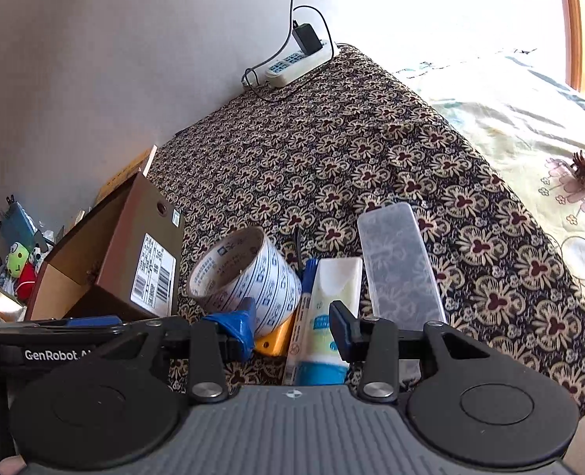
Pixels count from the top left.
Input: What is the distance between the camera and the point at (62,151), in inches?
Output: 26.4 in
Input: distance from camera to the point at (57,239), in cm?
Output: 76.2 cm
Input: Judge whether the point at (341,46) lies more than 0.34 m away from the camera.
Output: yes
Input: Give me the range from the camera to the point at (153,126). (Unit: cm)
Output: 69.9 cm
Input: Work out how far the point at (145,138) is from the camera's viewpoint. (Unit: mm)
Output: 720 mm
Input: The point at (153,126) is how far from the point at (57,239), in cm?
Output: 53.3 cm
